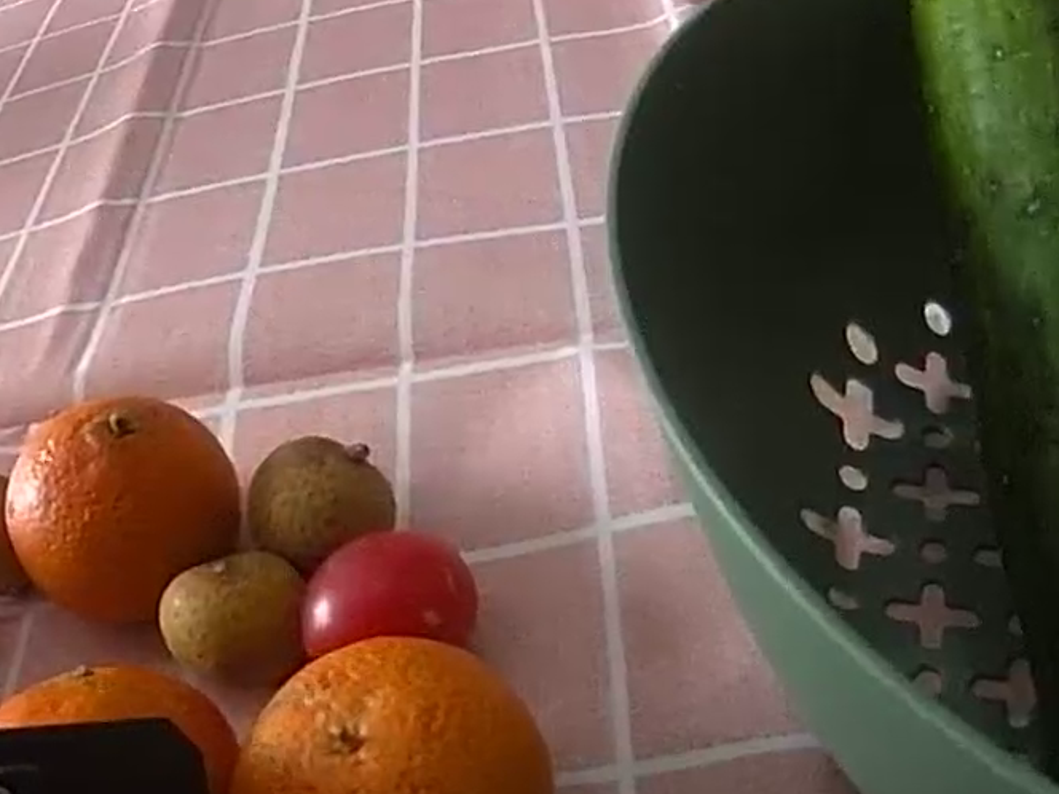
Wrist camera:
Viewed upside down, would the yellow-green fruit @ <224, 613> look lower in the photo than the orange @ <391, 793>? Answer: yes
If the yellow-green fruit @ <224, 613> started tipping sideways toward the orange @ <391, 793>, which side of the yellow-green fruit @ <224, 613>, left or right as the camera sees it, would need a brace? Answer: right
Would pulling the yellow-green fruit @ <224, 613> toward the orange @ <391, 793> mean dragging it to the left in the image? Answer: no
